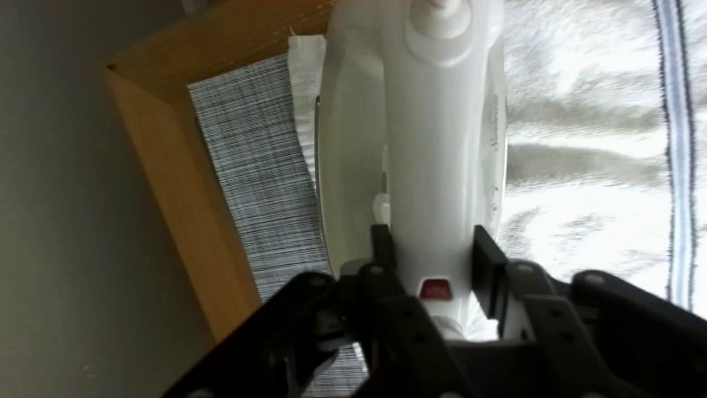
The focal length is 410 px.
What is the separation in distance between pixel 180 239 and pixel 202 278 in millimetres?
48

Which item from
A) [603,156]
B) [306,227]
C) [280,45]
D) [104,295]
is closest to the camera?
[603,156]

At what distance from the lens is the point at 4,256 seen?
50.5 cm

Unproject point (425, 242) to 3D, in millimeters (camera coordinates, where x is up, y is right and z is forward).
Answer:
(-15, 27, 155)

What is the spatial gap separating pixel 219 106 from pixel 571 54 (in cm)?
29.0

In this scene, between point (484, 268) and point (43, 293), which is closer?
point (484, 268)

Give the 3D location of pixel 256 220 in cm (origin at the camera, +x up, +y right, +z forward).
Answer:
(-1.8, -9.7, 39.5)

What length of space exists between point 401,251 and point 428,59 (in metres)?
0.073

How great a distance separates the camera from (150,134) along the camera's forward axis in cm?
40.2

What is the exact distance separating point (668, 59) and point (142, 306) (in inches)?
28.75

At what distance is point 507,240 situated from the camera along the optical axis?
12.91 inches

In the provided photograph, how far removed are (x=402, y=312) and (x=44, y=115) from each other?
68.9cm

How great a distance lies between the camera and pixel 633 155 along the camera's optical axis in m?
0.289

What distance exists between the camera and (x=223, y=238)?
0.413 m

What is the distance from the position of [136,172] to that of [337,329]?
0.704 meters

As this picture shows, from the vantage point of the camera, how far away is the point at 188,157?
397mm

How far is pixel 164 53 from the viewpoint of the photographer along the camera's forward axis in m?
0.374

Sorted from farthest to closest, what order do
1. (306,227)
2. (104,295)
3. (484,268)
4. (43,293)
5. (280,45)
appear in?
(104,295) → (43,293) → (306,227) → (280,45) → (484,268)

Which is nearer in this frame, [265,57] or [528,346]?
[528,346]

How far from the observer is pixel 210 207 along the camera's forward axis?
1.332 feet

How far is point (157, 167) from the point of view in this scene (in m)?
0.410

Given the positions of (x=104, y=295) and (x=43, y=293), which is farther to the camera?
(x=104, y=295)

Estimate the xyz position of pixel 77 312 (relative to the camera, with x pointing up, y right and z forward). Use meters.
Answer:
(-0.154, -0.390, 0.566)
